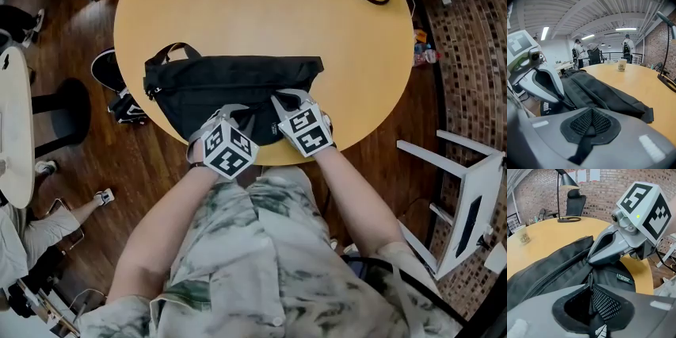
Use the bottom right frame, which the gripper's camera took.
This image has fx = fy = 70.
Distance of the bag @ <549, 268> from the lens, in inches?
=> approx. 4.2in
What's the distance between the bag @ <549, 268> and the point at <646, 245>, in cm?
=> approx. 17.1cm
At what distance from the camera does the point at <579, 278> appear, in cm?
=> approx. 11.7cm
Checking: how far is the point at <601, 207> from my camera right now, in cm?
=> approx. 127.5cm
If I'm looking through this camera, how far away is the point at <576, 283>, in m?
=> approx. 0.106m
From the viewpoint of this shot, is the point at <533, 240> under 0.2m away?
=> no
